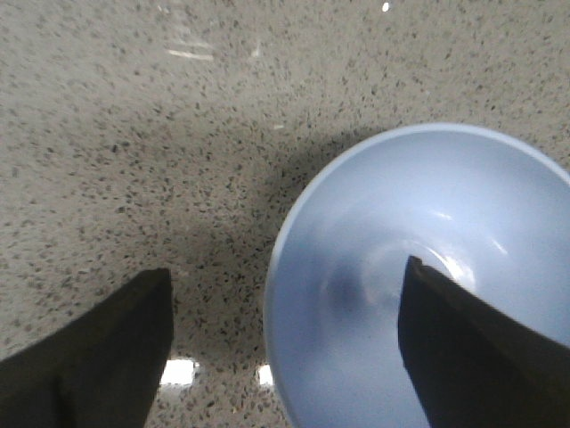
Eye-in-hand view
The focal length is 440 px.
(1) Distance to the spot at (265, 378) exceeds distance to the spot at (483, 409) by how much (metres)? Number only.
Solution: 0.113
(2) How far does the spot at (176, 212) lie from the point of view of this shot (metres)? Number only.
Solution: 0.199
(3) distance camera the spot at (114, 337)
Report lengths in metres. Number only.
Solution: 0.079
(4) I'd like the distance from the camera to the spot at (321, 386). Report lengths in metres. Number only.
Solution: 0.168
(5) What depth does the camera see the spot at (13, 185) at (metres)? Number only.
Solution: 0.193
